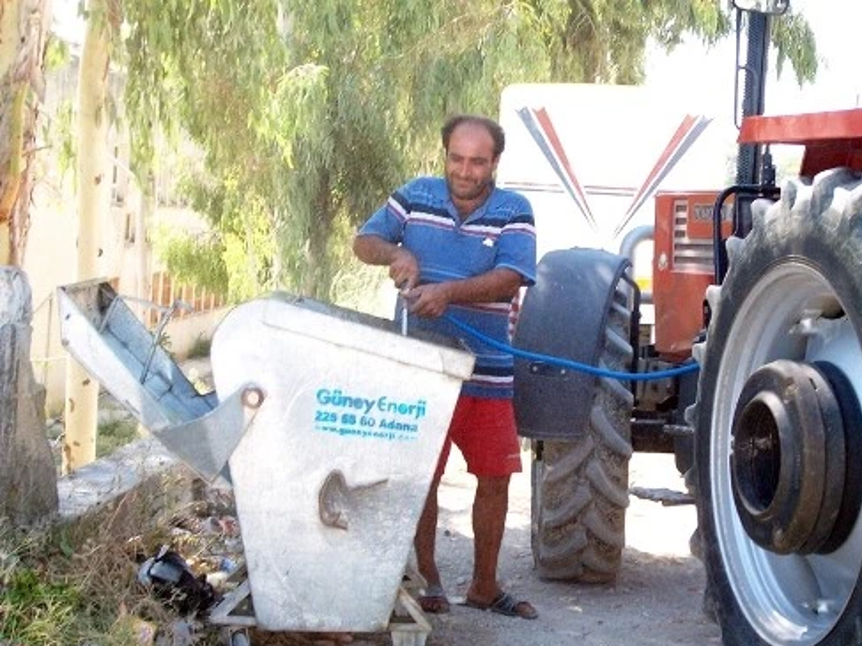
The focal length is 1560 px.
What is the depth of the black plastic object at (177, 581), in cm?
471.9
